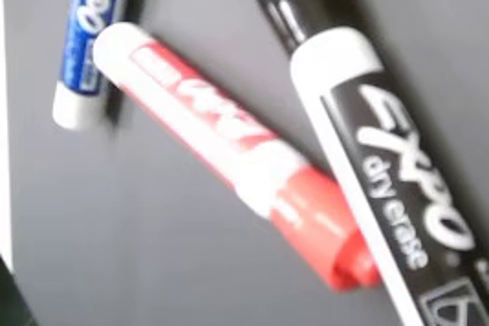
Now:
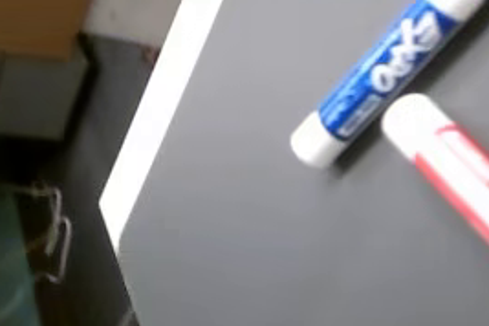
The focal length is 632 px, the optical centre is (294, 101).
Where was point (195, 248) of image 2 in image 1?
[59, 249]
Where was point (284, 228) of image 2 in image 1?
[101, 199]
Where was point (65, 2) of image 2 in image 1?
out of view
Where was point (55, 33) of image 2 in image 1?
out of view
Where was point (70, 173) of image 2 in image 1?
hidden
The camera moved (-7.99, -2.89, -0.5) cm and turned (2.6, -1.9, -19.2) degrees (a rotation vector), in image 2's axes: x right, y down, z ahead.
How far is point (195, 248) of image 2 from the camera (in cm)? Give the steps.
In image 1: (59, 249)
Lens distortion: small
Without the rotation = (59, 249) rotated by (-2.6, 1.9, 19.2) degrees = (40, 195)
Parallax in x = 40 - 195 = -155 px
Pixels from centre = 40 - 294 = -254 px
Depth = (focal length · move right - pixels from centre · move ahead) / parallax = (632 · (-7.99) - (-254) · (-0.5)) / (-155) = (-5049.68 - 127) / (-155) = -5176.68 / (-155) = 33.4 cm
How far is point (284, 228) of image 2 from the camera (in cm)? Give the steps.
In image 1: (101, 199)
Lens distortion: small
Without the rotation = (101, 199) rotated by (-2.6, 1.9, 19.2) degrees = (96, 161)
Parallax in x = 96 - 284 = -188 px
Pixels from centre = 96 - 294 = -198 px
Depth = (focal length · move right - pixels from centre · move ahead) / parallax = (632 · (-7.99) - (-198) · (-0.5)) / (-188) = (-5049.68 - 99) / (-188) = -5148.68 / (-188) = 27.4 cm
